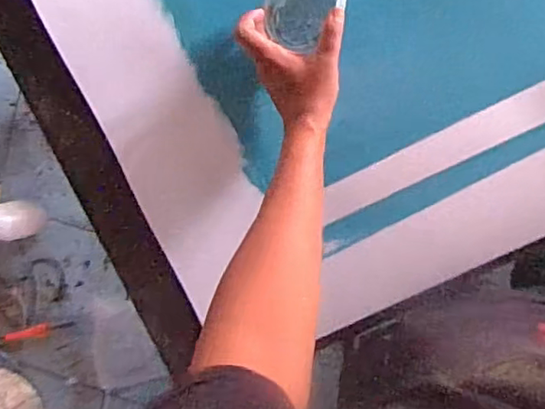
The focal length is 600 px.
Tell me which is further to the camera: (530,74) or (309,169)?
(530,74)

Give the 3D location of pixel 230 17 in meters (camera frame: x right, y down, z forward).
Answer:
(-0.044, -0.203, 0.634)

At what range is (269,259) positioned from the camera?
492 millimetres

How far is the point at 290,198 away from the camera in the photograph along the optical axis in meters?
0.53

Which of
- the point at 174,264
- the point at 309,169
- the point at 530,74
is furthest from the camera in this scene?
the point at 174,264

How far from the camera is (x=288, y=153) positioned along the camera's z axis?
564mm

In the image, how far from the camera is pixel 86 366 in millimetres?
1558

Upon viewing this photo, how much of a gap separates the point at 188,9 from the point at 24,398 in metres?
1.24

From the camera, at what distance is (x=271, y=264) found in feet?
1.61

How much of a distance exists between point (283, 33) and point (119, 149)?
0.23 m

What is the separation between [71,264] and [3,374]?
13.24 inches

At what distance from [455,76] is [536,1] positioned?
4.35 inches

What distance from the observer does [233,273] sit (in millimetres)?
479

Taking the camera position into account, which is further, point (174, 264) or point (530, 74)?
point (174, 264)

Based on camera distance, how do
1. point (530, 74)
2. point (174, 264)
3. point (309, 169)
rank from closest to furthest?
point (309, 169) < point (530, 74) < point (174, 264)

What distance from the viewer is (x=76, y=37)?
665 mm

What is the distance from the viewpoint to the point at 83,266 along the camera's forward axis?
156.2 centimetres

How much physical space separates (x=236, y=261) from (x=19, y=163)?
1.18 meters

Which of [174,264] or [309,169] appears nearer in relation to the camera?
[309,169]

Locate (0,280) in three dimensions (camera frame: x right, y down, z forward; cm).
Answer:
(-69.2, 19.1, 157.0)

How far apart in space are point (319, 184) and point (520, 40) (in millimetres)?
277

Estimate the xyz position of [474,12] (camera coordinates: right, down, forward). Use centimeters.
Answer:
(21.5, -20.4, 61.5)

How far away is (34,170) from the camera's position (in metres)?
1.49
